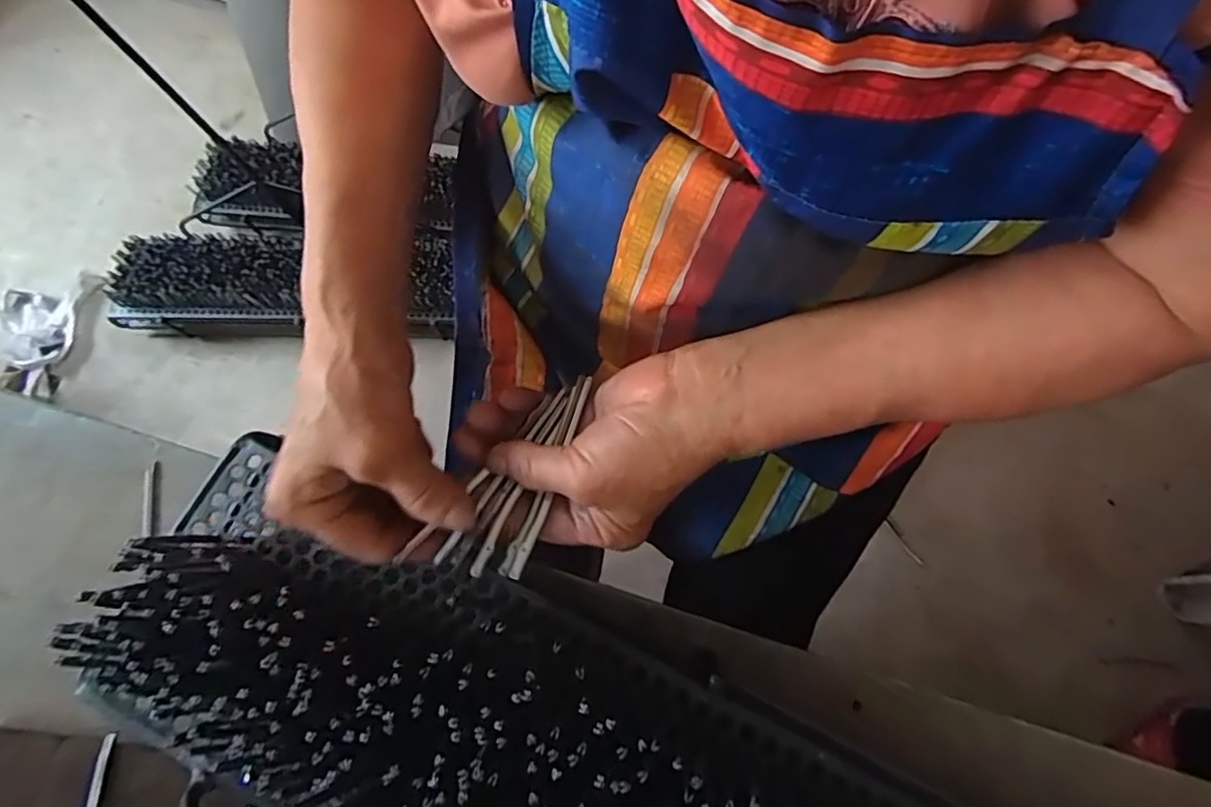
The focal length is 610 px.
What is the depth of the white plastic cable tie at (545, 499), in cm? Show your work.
Edges: (582, 378), (511, 579)
Physical size ≈ 10.9 cm
Apparent size = √((582 − 511)² + (579 − 378)²) = 213 px
Distance = focal length × physical size ÷ apparent size = 610 × 10.9 ÷ 213 = 31.2 cm
